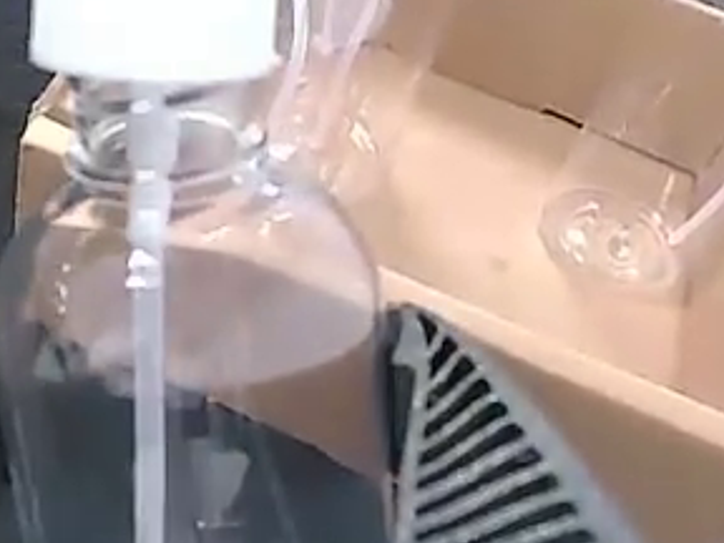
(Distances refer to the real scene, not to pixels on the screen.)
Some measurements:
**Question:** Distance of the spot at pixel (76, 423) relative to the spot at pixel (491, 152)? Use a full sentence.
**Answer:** A string stretched from the spot at pixel (491, 152) to the spot at pixel (76, 423) would measure 0.234 m.

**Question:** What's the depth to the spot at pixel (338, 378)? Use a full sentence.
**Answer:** The estimated depth of the spot at pixel (338, 378) from the camera is 0.111 m.

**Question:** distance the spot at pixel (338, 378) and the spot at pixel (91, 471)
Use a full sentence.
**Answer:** The spot at pixel (338, 378) and the spot at pixel (91, 471) are 0.025 m apart.

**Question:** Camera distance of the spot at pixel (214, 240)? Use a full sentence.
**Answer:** Along the camera's viewing axis, the spot at pixel (214, 240) is 0.103 m out.

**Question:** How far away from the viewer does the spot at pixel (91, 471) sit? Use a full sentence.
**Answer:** The spot at pixel (91, 471) lies at roughly 0.109 m from the camera.

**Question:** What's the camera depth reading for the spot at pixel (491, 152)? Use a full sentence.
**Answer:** Looking through the camera, the spot at pixel (491, 152) is about 0.327 m away.

